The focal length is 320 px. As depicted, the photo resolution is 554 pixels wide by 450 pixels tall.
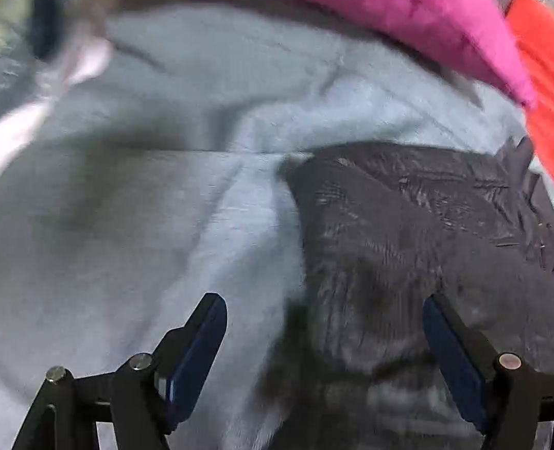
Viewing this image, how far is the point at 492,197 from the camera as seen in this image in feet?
0.73

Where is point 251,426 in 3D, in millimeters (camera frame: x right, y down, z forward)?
(-15, 91, 123)

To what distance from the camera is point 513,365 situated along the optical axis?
0.187ft

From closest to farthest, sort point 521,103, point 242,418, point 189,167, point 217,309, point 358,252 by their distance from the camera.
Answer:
point 217,309, point 242,418, point 358,252, point 189,167, point 521,103

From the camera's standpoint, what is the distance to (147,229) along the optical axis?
0.518ft

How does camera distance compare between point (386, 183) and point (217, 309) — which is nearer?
point (217, 309)

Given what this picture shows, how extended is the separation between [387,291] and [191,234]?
10.4 centimetres

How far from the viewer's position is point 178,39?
0.20 m

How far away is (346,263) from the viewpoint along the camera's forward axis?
148mm

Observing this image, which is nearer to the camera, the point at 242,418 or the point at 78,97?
the point at 242,418

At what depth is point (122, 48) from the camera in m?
0.20

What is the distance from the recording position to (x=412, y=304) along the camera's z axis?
146 millimetres

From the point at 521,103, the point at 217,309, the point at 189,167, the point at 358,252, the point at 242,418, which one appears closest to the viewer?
the point at 217,309

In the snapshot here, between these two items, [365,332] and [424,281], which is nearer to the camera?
[365,332]

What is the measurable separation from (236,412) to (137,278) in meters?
0.08

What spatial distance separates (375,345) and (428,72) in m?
0.22

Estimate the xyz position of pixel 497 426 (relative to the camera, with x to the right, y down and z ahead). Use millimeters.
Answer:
(43, 43, 43)

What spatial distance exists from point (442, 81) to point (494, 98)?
9.6 centimetres

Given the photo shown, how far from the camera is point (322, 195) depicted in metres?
0.18

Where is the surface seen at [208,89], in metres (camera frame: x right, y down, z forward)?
(-0.054, -0.100, 0.219)

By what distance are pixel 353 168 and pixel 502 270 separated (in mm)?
140

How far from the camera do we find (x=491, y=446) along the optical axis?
3.9cm

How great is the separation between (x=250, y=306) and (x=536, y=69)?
62.6cm
